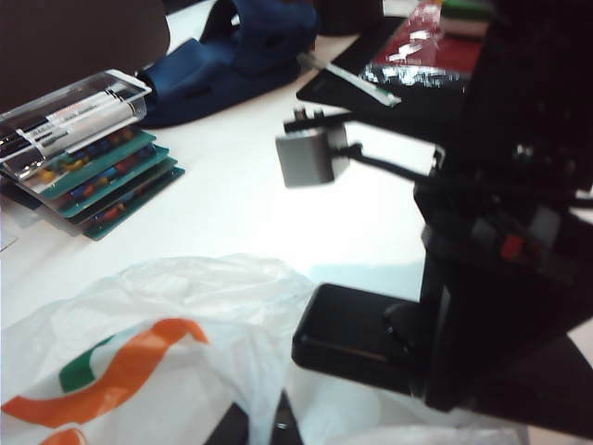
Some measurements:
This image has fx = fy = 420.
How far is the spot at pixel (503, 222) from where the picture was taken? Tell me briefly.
12.9 centimeters, roughly.

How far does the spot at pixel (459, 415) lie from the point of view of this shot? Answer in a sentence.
Its depth is about 25.3 centimeters.

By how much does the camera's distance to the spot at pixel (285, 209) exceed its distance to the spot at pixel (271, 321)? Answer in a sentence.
That's about 11.0 centimeters.

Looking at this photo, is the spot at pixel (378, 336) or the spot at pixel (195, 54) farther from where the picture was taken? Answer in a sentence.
That's the spot at pixel (195, 54).

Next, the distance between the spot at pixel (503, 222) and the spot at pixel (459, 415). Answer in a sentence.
I get 17.3 centimeters.

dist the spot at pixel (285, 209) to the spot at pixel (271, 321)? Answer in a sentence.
It comes to 14.1 centimeters.

